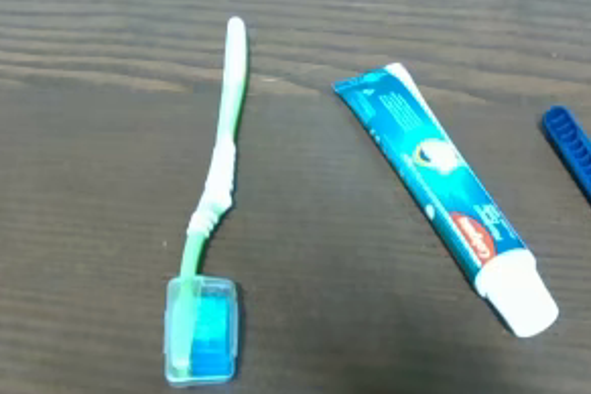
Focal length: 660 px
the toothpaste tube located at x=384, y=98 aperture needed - 2 centimetres
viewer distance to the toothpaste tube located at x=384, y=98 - 27 centimetres
